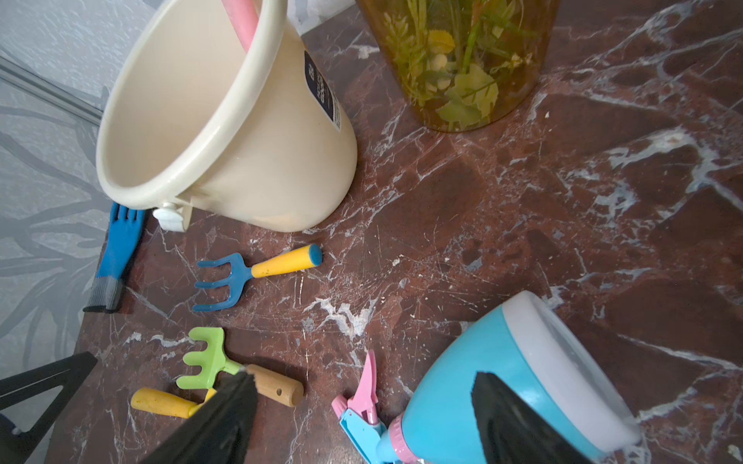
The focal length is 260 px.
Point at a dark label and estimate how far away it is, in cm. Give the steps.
Position in the image: (326, 99)
Opposite edges: (305, 64), (340, 124)
Apparent span = sqrt((340 - 305)^2 + (124 - 64)^2) = 69 px
Actual span: about 6.3 cm
Distance = focal length * actual span / apparent span = 260 * 6.3 / 69 = 23.7 cm
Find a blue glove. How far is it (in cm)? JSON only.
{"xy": [127, 219], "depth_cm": 52.9}
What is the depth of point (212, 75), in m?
0.30
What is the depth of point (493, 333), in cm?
16.3
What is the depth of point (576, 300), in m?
0.21
